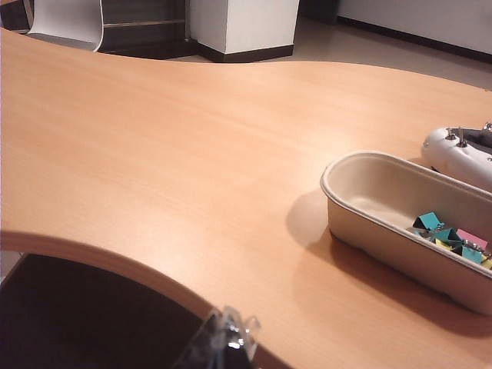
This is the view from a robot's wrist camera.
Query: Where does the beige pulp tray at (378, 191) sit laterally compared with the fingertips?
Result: Roughly 13.5 cm to the right.
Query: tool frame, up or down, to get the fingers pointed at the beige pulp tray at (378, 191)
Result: Move the gripper down.
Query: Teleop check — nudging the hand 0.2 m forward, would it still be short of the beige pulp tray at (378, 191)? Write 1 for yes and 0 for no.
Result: 1
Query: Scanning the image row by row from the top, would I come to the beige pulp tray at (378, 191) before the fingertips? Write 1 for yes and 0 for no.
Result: 1.
